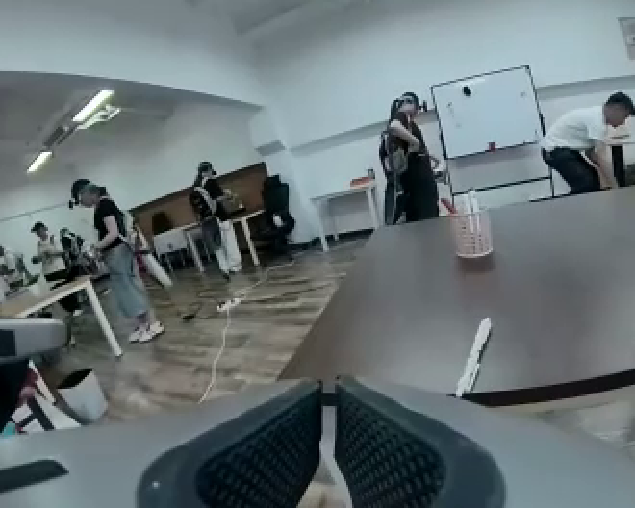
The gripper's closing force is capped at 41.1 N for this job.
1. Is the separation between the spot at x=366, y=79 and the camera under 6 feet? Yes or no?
no
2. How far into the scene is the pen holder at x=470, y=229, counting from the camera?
I'd estimate 1.8 feet.
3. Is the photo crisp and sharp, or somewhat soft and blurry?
It is somewhat soft and blurry, with little fine detail.
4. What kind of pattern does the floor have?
Wood-plank pattern
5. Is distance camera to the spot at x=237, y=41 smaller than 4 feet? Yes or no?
no
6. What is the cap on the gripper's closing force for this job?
The closing force is capped at 41.1 N.
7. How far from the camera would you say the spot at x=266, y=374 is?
Maybe 5.2 feet.
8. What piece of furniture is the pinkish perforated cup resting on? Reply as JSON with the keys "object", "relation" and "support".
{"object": "pinkish perforated cup", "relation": "on", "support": "table"}
